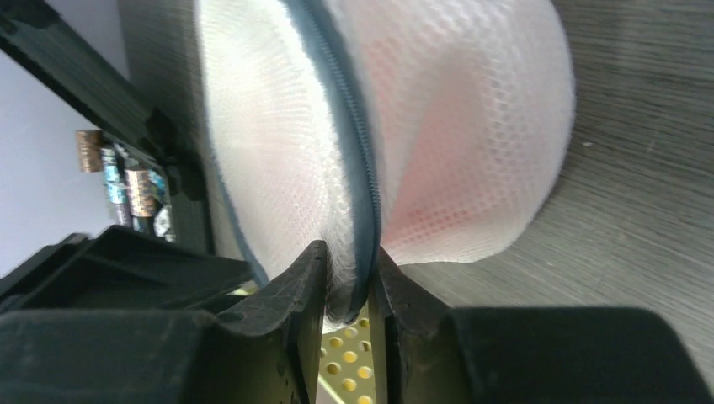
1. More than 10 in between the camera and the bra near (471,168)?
no
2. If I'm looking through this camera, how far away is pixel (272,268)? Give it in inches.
7.1 in
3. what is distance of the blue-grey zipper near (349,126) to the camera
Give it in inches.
3.7 in
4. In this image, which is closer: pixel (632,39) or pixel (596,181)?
pixel (632,39)
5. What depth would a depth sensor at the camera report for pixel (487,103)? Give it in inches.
5.0 in
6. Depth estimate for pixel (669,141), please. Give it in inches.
5.6 in
